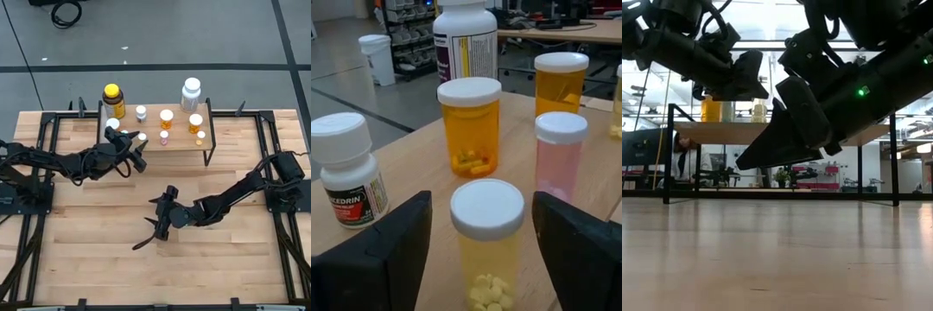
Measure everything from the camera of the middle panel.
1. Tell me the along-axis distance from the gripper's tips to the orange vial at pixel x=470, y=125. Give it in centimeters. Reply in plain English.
Along the gripper's pointing direction, the orange vial at pixel x=470, y=125 lies ahead of the fingertips by 9.3 cm.
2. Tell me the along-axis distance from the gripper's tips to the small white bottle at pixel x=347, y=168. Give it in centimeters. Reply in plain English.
Along the gripper's pointing direction, the small white bottle at pixel x=347, y=168 lies ahead of the fingertips by 4.9 cm.
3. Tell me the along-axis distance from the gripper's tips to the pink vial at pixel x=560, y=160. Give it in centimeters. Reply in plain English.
Along the gripper's pointing direction, the pink vial at pixel x=560, y=160 lies ahead of the fingertips by 4.5 cm.
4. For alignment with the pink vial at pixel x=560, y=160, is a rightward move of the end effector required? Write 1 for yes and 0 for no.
1
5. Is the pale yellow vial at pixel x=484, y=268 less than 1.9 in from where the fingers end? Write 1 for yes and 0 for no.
1
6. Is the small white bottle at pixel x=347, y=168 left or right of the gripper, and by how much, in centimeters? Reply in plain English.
The TCP must translate sideways to align with the small white bottle at pixel x=347, y=168, by 7.4 cm to the left.
